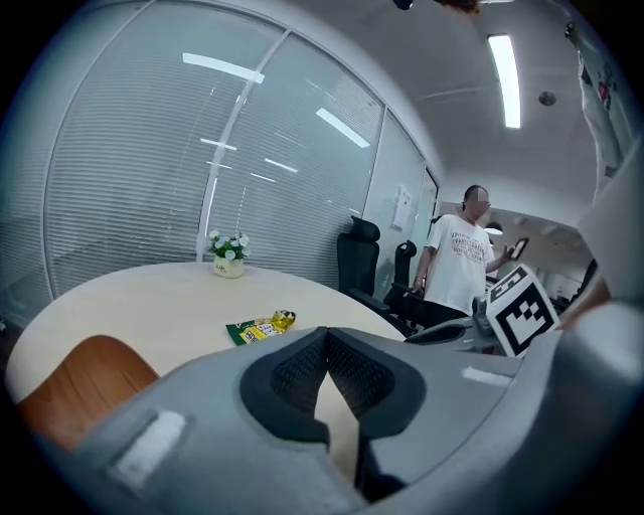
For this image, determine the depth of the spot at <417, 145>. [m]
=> 1.52 meters
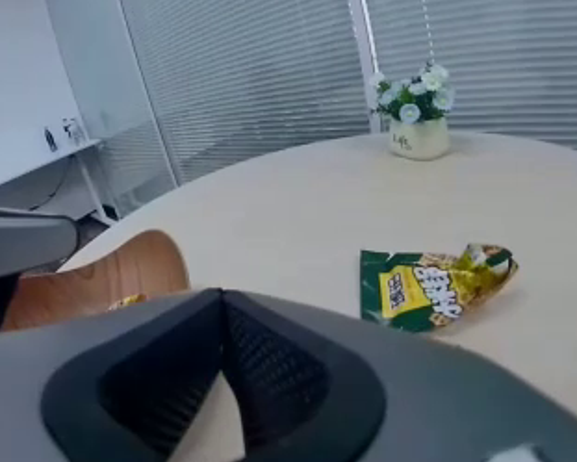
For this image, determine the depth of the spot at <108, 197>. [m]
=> 2.10 meters
